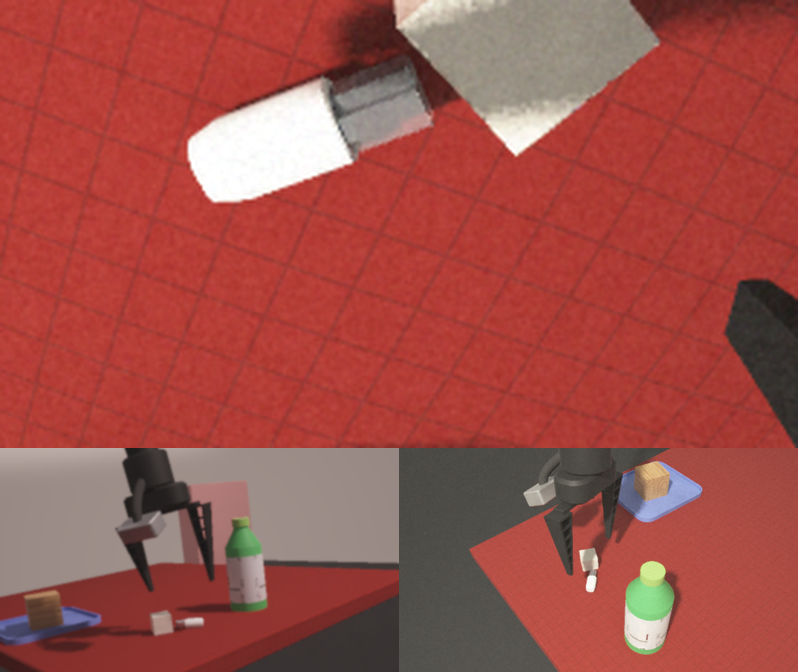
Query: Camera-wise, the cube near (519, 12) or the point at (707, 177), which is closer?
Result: cube near (519, 12)
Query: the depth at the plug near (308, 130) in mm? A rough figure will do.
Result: 155
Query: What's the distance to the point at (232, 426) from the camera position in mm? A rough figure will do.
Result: 210
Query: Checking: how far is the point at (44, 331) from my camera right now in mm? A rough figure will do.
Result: 195
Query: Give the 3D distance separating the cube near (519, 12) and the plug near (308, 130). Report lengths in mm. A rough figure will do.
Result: 45
